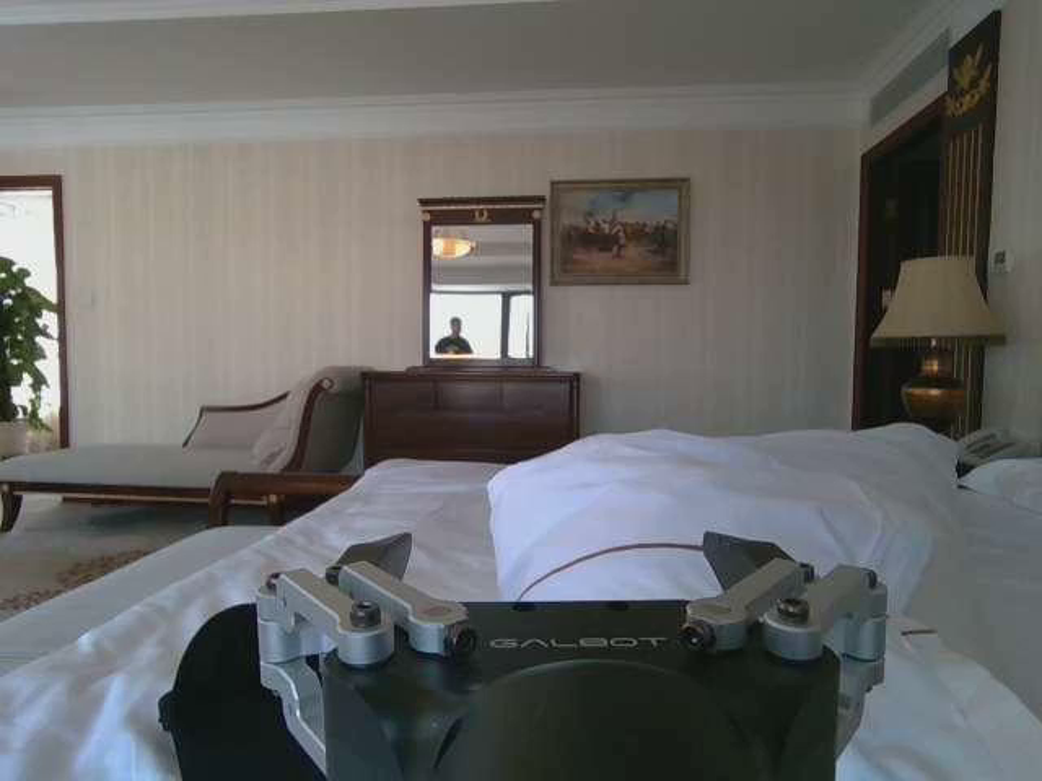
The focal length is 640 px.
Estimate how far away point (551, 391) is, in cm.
334.9
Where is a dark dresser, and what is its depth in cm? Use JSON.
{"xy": [500, 415], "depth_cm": 337.7}
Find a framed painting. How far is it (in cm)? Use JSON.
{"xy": [621, 231], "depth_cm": 373.6}
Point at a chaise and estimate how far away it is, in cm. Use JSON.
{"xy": [302, 430], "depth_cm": 322.1}
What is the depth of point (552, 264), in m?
3.781
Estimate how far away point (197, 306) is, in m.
3.993
